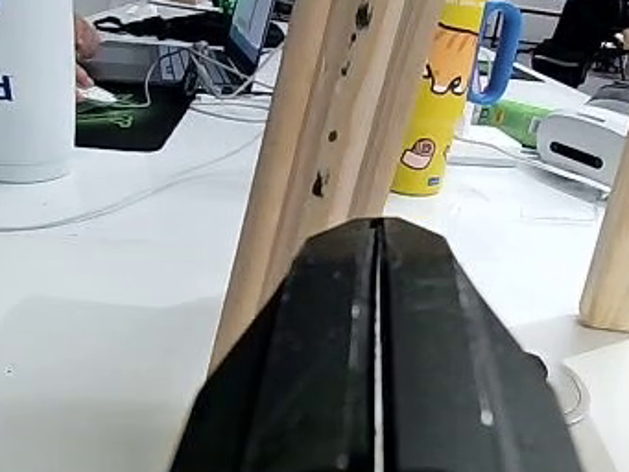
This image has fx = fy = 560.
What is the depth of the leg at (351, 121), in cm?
14.3
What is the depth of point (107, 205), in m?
0.424
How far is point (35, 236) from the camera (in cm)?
36.7
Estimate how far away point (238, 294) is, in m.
0.147
